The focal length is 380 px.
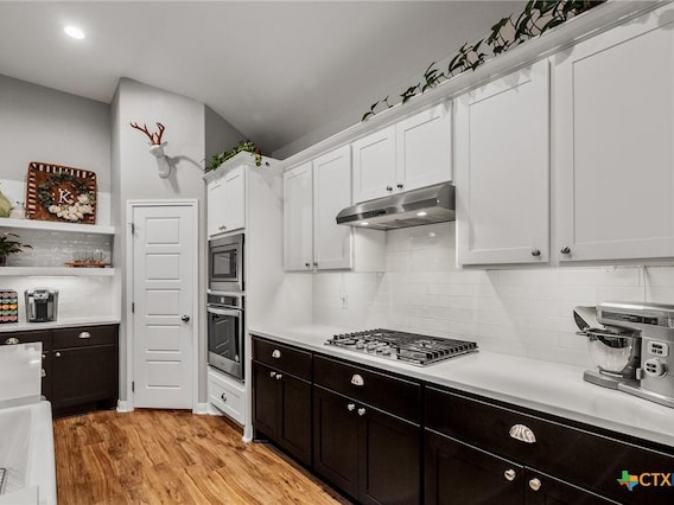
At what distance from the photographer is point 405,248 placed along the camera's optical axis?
2.83m

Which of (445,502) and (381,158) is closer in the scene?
(445,502)

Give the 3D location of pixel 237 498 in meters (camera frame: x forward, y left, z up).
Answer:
(2.38, 0.62, -1.55)

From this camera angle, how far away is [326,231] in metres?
2.99

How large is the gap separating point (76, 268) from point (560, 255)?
14.4 ft

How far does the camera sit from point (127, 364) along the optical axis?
3920 mm

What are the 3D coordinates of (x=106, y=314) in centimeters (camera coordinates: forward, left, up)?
(435, 266, -72)

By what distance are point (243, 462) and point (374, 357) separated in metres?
1.51

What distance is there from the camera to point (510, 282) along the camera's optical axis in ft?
7.15

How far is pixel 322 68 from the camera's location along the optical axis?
10.6 ft

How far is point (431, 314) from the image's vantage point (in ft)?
8.64

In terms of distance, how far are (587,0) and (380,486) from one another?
97.7 inches

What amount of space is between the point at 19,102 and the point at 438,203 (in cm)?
459

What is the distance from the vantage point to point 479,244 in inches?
76.8

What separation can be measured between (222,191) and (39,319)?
2.26 metres

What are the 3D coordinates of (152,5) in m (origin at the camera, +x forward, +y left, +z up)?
(2.86, 1.40, 1.87)

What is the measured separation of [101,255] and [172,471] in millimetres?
2668

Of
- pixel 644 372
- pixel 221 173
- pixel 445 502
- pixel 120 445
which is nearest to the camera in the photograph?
pixel 644 372

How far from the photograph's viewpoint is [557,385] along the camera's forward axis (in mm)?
1583

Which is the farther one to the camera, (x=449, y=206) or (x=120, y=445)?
(x=120, y=445)

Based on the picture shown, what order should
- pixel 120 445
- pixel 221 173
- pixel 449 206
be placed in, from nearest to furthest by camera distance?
pixel 449 206 < pixel 120 445 < pixel 221 173

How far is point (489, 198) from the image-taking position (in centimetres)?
191

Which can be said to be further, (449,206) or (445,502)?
(449,206)
